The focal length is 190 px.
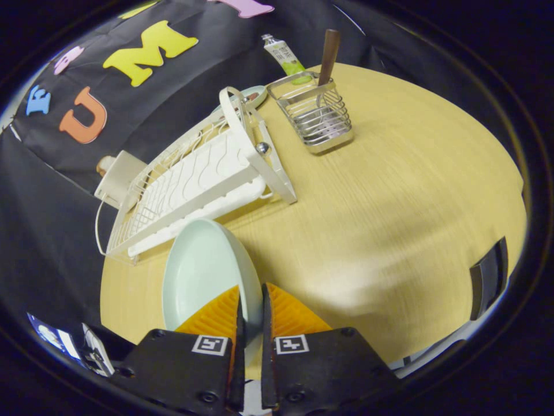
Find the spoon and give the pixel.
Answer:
(328,55)

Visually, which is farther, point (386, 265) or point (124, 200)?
point (124, 200)

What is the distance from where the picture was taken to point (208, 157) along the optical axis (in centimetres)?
36.6

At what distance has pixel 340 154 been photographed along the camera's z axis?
0.235 meters

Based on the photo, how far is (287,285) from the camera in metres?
0.169

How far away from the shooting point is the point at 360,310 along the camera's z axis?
4.90 inches

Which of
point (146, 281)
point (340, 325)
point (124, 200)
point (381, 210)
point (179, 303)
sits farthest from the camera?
point (124, 200)

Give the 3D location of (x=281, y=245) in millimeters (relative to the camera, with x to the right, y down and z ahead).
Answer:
(6, 47, 200)

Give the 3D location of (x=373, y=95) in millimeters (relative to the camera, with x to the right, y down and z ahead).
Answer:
(210, -266, 272)

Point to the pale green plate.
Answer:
(203, 271)

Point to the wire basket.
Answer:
(315,118)

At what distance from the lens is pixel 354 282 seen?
14.4cm

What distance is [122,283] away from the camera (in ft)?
1.059

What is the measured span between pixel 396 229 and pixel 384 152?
0.120 metres

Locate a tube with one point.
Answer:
(285, 56)

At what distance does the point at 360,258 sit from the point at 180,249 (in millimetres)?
218

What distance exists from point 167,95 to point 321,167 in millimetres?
725

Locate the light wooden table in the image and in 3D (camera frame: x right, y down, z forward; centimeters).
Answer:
(399, 202), at (13.0, -0.7, 16.4)

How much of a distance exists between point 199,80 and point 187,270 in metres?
0.753

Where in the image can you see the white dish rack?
[203, 173]

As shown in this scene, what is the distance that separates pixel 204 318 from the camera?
7.9 centimetres

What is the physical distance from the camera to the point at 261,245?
8.30 inches

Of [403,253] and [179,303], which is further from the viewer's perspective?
[179,303]
